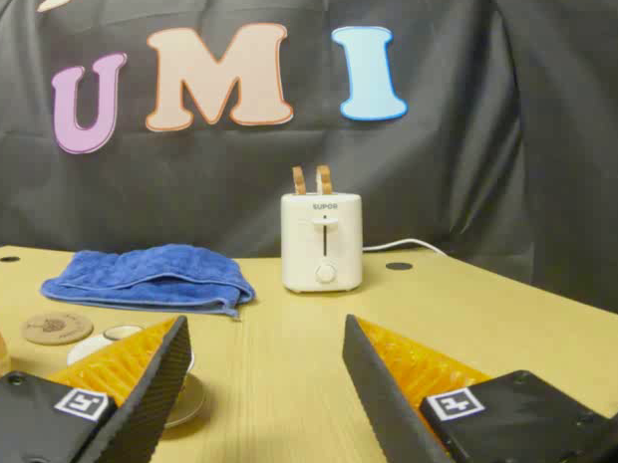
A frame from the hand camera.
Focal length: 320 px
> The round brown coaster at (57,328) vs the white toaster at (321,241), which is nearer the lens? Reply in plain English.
Comparing the round brown coaster at (57,328) with the white toaster at (321,241), the nearer to the camera is the round brown coaster.
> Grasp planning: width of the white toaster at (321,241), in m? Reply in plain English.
Edge to edge, the white toaster at (321,241) spans 0.125 meters.
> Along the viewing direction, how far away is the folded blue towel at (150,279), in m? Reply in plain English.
The distance from the camera to the folded blue towel at (150,279) is 0.442 meters.
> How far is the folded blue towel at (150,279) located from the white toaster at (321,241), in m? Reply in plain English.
The folded blue towel at (150,279) and the white toaster at (321,241) sit about 0.270 meters from each other.
